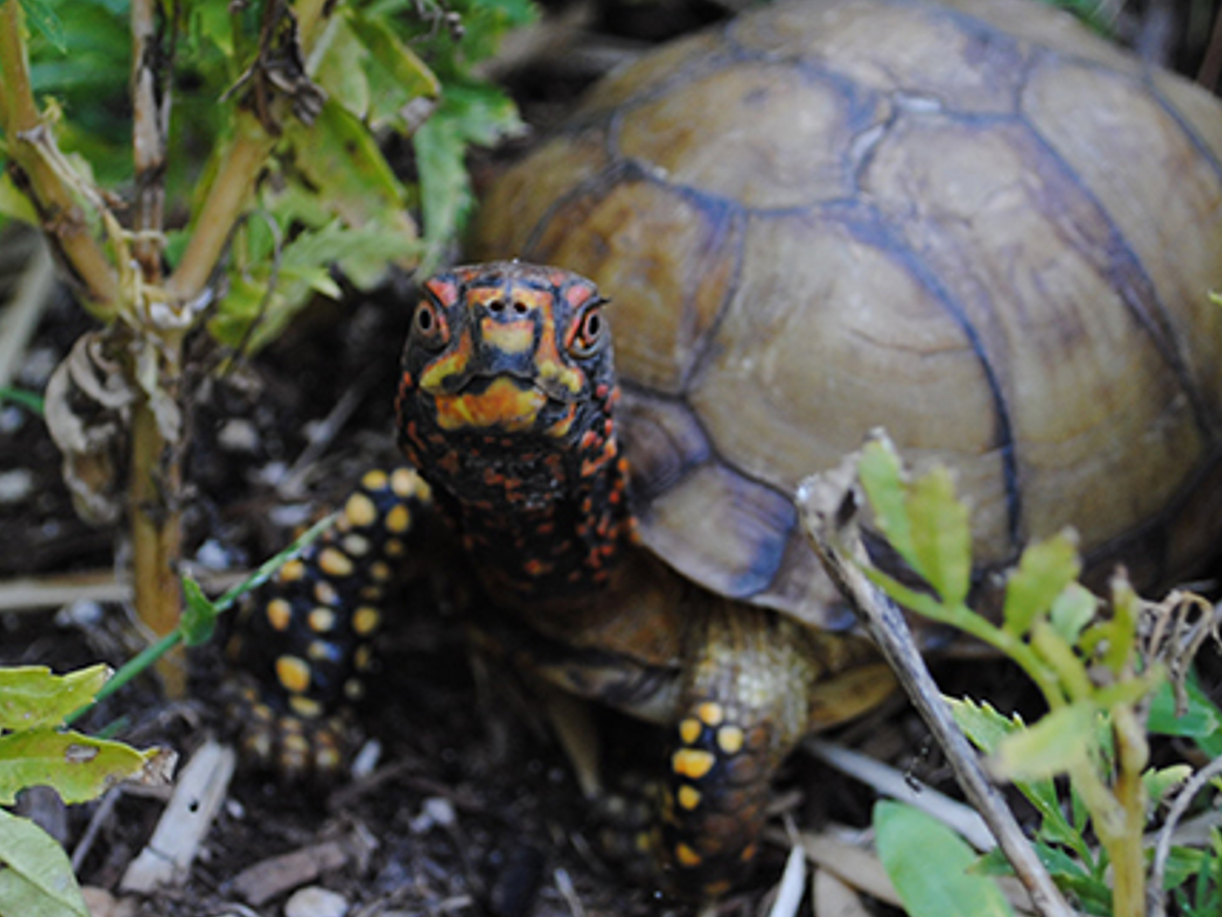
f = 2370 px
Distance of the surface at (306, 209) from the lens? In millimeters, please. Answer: About 335 millimeters from the camera.
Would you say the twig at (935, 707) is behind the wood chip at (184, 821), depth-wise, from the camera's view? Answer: no
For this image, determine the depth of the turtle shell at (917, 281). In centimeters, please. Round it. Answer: 36 centimeters or so.
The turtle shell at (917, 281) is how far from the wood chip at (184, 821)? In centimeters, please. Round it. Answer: My estimate is 14 centimeters.
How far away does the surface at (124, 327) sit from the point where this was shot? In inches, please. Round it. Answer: Depth: 13 inches.
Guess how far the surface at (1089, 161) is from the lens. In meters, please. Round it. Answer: Its depth is about 0.39 meters.
